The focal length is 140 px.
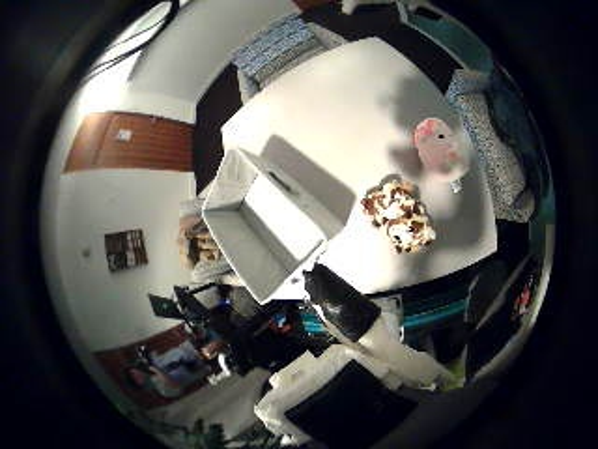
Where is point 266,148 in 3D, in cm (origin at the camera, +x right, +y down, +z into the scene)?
(-10.2, -24.9, 44.7)

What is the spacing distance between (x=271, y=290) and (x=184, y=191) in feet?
9.06

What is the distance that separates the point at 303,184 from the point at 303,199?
10.6 centimetres

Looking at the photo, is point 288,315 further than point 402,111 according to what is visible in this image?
Yes

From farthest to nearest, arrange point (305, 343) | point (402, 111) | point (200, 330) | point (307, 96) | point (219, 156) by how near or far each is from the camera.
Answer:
point (219, 156) > point (305, 343) > point (200, 330) > point (307, 96) > point (402, 111)

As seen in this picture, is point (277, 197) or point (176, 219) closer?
point (277, 197)

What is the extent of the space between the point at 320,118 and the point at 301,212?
1.027 feet

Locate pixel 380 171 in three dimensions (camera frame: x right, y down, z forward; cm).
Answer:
(20.0, -11.8, 29.2)

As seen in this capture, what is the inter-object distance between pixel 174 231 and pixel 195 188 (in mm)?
932

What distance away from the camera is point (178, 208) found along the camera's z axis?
198.3cm

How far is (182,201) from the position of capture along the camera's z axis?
2066 mm

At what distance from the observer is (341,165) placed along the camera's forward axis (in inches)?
13.28

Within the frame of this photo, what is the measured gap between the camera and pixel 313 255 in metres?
0.22

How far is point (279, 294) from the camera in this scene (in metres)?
0.47

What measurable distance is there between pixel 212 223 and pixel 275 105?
462 mm

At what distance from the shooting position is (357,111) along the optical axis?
295 millimetres

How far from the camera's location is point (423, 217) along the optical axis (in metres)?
0.20

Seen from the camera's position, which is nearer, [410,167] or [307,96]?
[410,167]

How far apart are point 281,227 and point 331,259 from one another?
17.6 cm

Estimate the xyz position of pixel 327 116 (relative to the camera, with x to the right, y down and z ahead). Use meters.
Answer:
(0.091, -0.295, 0.337)

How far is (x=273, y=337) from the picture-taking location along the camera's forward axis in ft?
3.67

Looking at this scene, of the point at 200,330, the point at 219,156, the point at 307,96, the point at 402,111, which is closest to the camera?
the point at 402,111

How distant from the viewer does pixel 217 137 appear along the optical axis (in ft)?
6.04
